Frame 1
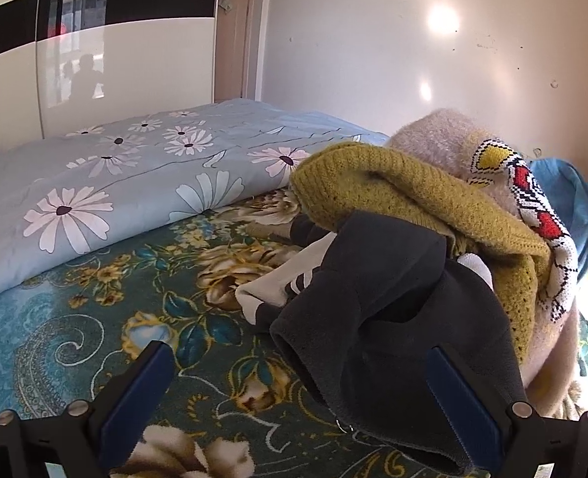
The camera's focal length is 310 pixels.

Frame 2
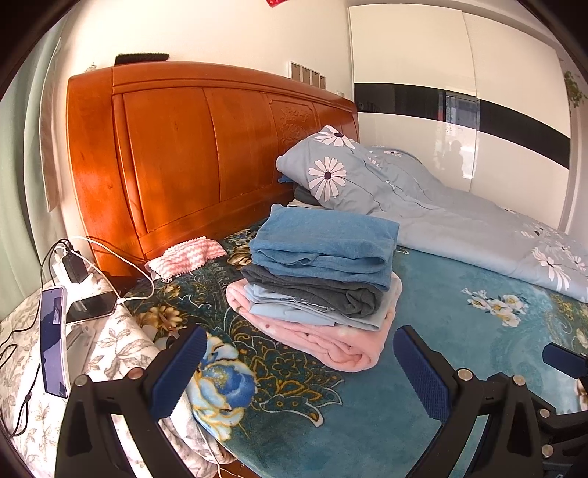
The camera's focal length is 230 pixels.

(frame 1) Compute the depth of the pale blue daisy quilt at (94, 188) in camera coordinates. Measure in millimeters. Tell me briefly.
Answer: 518 mm, roughly.
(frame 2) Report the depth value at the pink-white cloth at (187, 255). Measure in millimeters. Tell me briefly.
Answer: About 546 mm from the camera.
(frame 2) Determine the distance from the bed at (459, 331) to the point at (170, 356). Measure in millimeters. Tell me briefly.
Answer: Best guess: 486 mm.
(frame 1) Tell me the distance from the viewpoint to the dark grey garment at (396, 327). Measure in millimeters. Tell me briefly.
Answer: Looks like 190 mm.
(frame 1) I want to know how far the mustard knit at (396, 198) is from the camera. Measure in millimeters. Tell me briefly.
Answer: Roughly 234 mm from the viewpoint.
